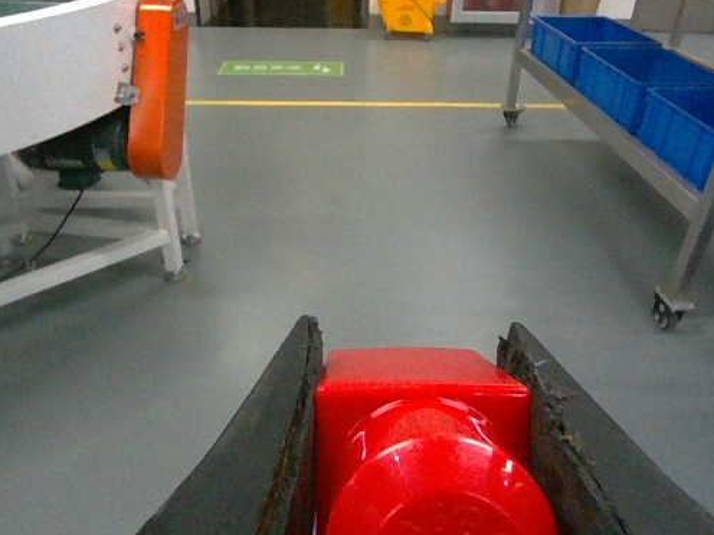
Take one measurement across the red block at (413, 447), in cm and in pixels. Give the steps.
Physical size ~ 3.1 cm
Edges: (317, 447), (529, 447)
Apparent size = 529 - 317 = 212 px
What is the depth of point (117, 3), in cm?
128.8
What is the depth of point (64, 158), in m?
1.41
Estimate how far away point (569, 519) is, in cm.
7.3
